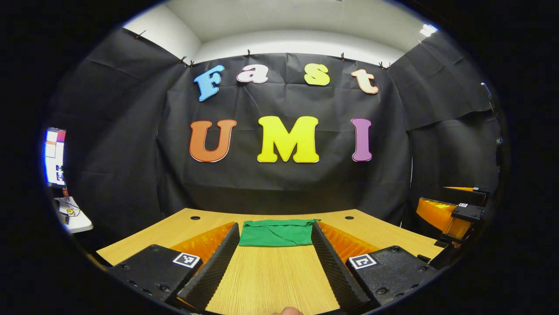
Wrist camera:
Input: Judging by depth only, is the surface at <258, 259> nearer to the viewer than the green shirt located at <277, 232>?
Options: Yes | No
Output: Yes
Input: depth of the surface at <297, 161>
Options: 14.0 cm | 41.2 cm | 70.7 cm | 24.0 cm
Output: 70.7 cm
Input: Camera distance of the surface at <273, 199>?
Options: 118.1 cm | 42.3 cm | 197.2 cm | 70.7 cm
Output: 70.7 cm
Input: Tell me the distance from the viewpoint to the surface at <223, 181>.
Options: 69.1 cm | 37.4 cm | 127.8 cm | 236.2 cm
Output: 69.1 cm
